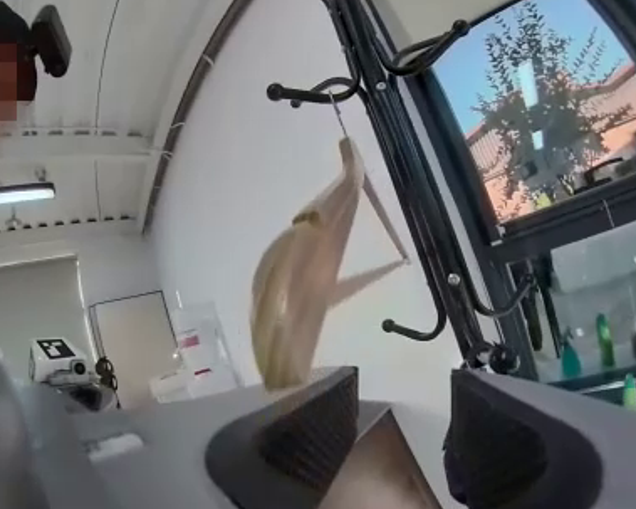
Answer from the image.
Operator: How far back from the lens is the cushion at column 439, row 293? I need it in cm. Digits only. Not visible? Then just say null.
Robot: null
